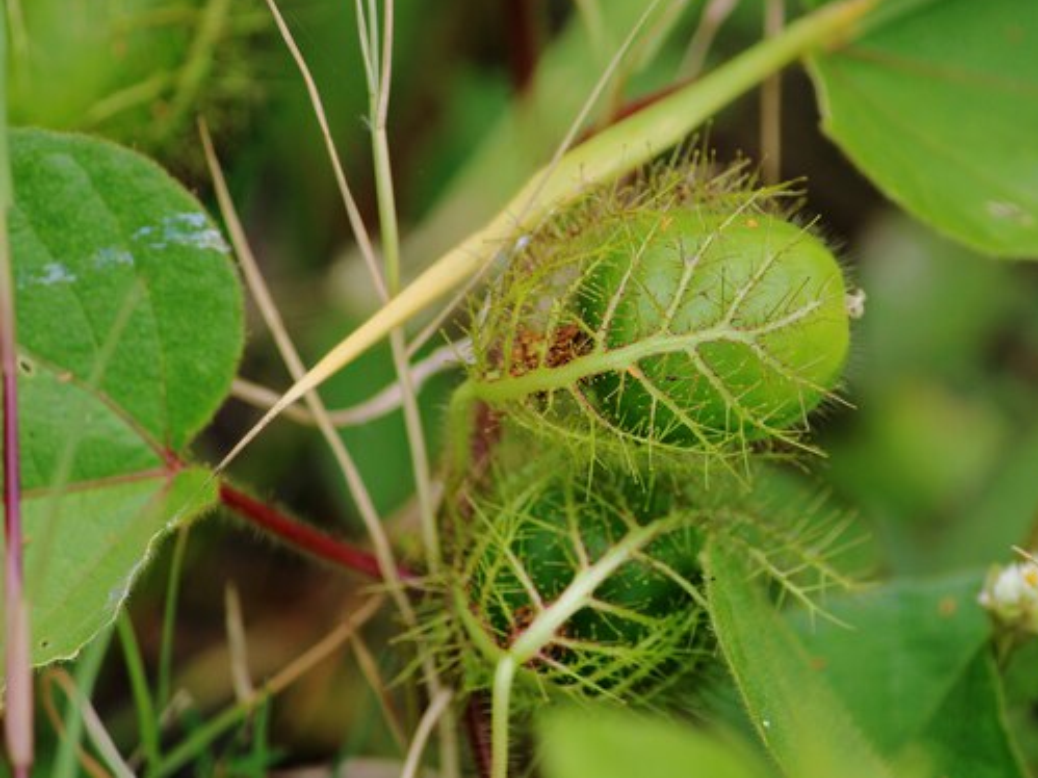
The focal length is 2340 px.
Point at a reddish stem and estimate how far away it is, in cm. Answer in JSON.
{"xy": [304, 535], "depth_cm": 20.9}
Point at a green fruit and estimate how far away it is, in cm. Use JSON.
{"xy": [716, 323], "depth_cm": 17.9}
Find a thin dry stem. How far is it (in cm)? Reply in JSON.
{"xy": [313, 398], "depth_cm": 21.0}
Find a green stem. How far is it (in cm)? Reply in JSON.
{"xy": [140, 691], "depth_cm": 20.5}
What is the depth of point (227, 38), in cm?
22.9
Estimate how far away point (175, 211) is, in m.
0.199
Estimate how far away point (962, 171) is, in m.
0.234
